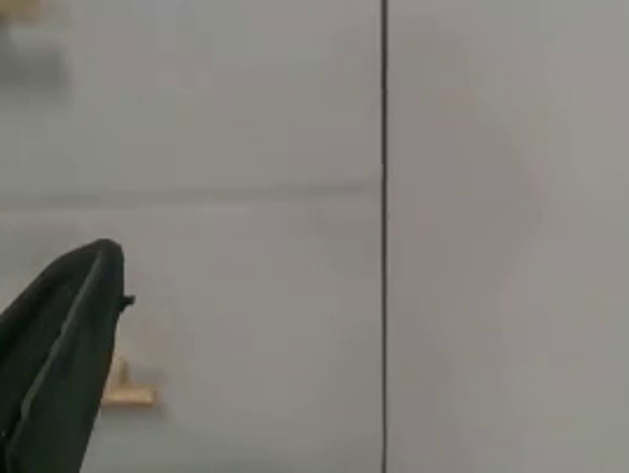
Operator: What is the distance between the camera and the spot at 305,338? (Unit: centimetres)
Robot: roughly 44.6 centimetres
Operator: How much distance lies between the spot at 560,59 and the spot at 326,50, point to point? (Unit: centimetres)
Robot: roughly 10.0 centimetres
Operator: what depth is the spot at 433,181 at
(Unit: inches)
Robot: roughly 14.7 inches
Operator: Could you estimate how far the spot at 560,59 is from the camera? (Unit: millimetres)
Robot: roughly 326 millimetres
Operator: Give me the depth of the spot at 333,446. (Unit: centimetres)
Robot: roughly 51.9 centimetres
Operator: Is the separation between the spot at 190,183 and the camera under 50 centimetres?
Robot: yes
